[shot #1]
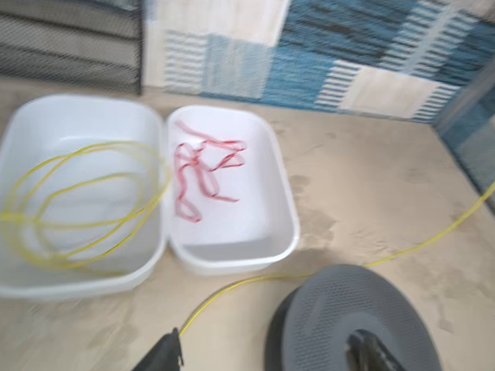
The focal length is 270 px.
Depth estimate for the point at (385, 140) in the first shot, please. The depth is 0.644 m.
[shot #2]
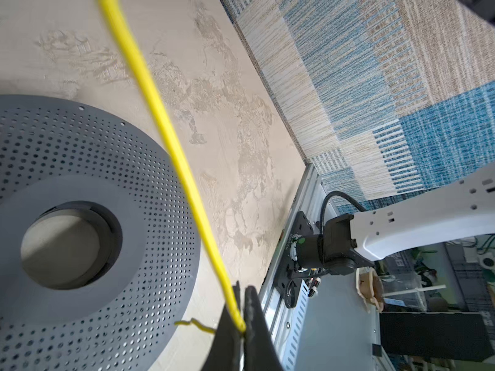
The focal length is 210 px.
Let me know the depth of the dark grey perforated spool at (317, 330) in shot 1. The dark grey perforated spool at (317, 330) in shot 1 sits about 0.282 m away.
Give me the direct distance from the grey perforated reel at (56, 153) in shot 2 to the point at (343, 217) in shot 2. Best guess: 0.388 m.
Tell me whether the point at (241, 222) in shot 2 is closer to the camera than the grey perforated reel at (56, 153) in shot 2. no
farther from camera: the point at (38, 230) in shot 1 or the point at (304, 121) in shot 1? The point at (304, 121) in shot 1 is the more distant one.
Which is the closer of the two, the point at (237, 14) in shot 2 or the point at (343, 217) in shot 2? Pretty sure it's the point at (343, 217) in shot 2.
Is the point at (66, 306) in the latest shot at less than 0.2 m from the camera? yes
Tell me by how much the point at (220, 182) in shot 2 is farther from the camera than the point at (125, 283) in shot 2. Around 0.192 m deeper.
